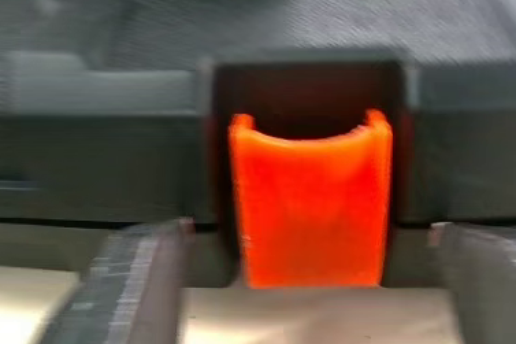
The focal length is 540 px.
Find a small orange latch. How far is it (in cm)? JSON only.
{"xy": [312, 196], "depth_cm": 9.8}
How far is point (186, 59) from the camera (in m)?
0.101
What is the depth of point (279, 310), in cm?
13.5
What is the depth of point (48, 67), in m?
0.101
